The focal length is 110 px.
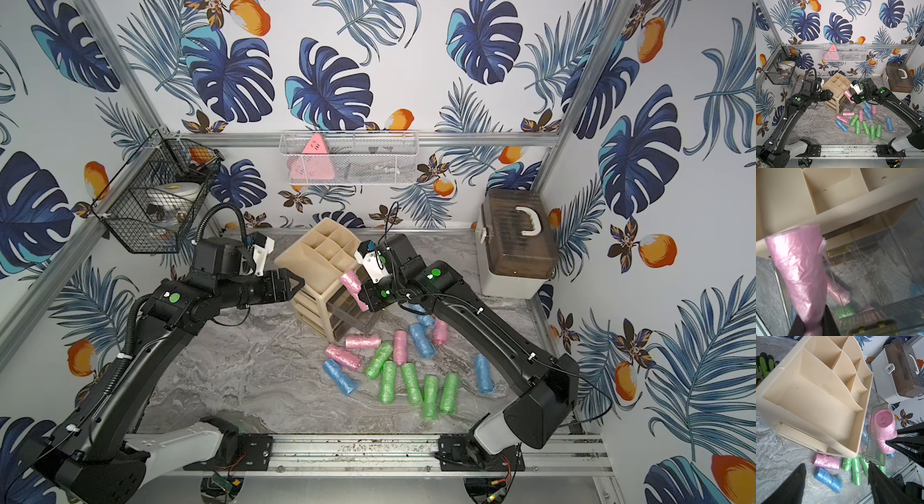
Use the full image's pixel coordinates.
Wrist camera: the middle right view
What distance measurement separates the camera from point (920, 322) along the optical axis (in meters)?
0.121

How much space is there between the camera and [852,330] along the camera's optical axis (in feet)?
0.431

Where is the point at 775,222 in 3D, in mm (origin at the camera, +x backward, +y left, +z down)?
(-133, 89, -38)

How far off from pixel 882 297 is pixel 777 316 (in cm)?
32.6

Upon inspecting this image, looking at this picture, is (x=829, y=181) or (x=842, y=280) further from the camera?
(x=842, y=280)

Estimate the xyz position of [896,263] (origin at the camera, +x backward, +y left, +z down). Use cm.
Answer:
(-34.2, -14.9, 3.0)

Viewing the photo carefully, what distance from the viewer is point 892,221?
0.621 ft

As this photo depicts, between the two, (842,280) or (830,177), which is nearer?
(830,177)

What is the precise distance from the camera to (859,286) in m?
0.333

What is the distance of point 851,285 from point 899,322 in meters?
0.211

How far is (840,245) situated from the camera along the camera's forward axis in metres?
0.196

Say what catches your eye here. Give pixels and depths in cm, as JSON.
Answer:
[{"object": "pink roll", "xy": [799, 269], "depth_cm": 6.4}]

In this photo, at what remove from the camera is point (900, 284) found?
1.086 ft

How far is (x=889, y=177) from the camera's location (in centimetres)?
13.6

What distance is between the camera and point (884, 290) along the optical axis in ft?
1.080

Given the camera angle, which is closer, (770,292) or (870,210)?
(870,210)

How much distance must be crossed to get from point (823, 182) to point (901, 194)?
0.270 ft

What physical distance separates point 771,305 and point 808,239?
1.264 ft
